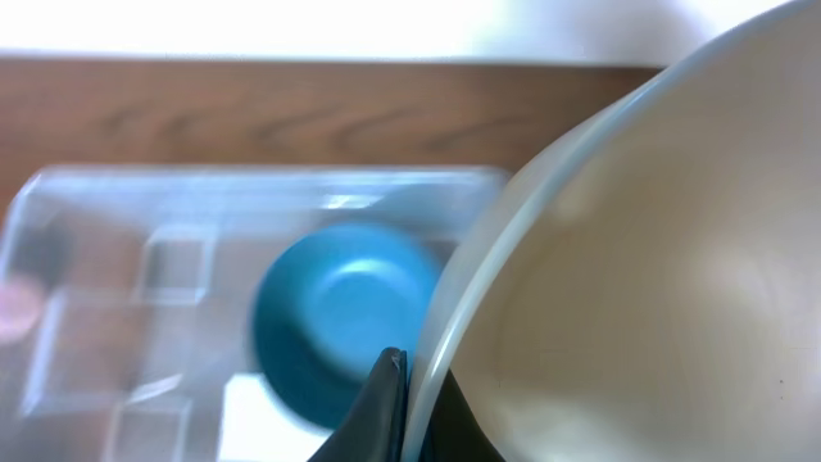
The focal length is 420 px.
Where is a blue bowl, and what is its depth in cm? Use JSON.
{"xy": [347, 290], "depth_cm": 39.7}
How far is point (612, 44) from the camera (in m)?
0.399
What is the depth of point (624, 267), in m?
0.130
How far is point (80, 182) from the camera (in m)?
0.332
